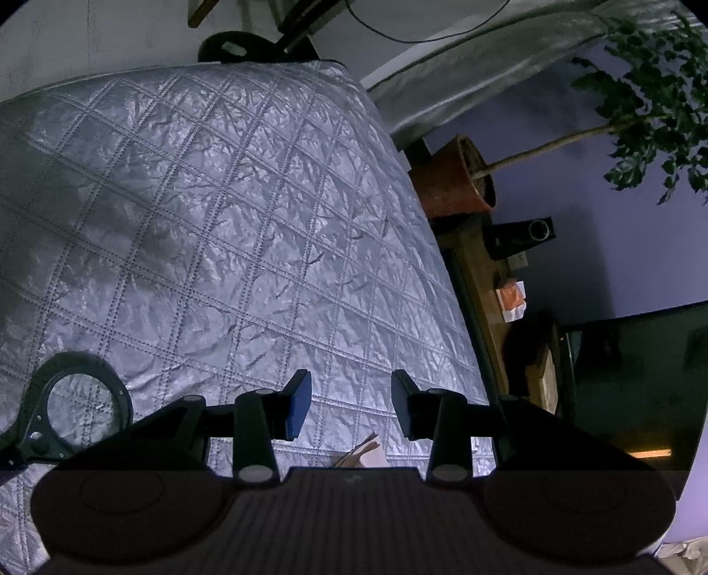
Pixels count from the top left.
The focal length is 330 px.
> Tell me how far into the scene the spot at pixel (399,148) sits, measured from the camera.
approximately 1038 millimetres
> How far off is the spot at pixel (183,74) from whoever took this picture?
approximately 238 millimetres
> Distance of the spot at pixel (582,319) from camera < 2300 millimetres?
yes
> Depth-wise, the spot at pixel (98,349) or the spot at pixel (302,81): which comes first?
the spot at pixel (98,349)
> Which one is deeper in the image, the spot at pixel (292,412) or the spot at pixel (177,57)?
the spot at pixel (177,57)
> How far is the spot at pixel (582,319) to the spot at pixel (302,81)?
approximately 1320 millimetres
